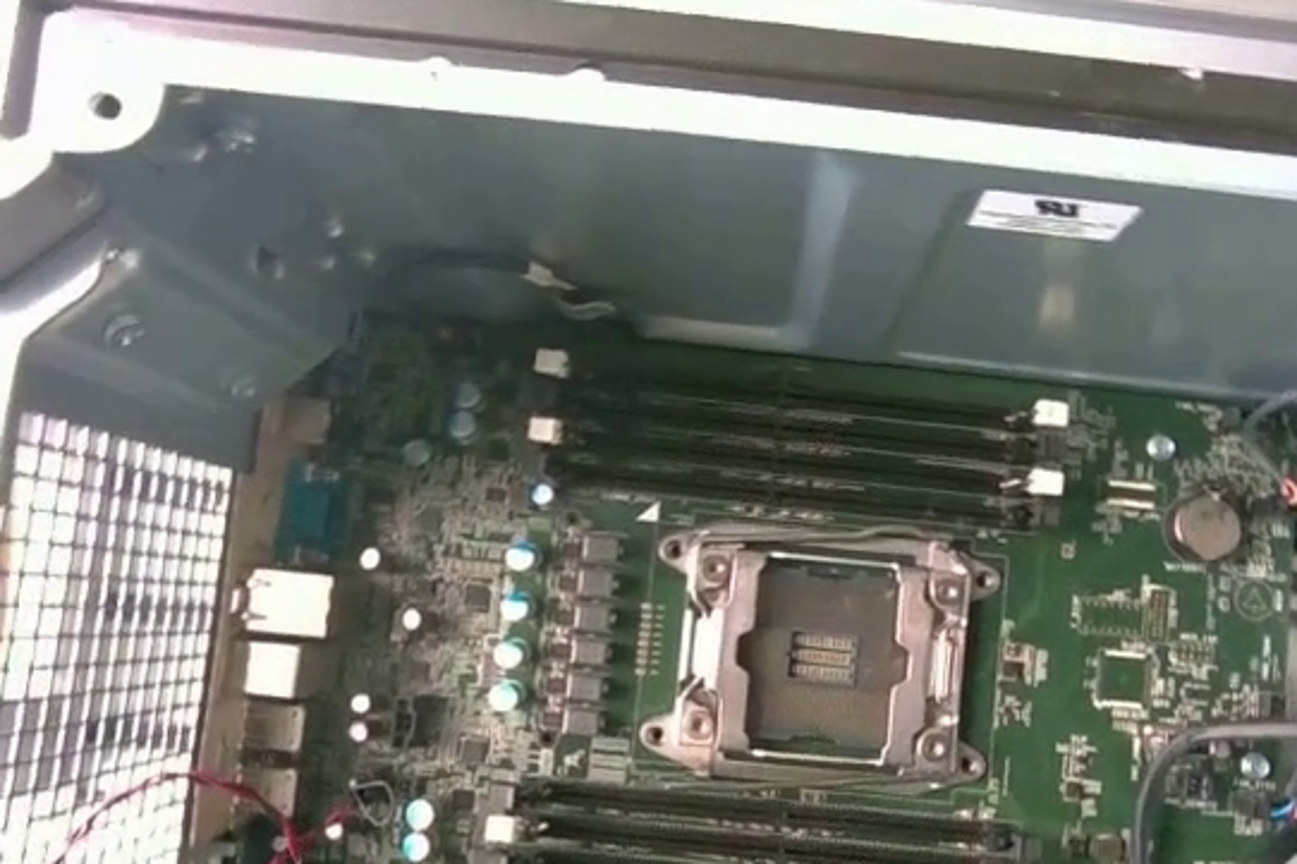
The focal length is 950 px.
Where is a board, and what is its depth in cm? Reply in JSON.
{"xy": [1113, 640], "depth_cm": 29.1}
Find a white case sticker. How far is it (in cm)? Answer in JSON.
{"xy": [1034, 214], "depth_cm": 18.8}
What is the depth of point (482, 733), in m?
0.286
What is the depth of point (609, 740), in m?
0.286
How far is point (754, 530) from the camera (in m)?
0.290
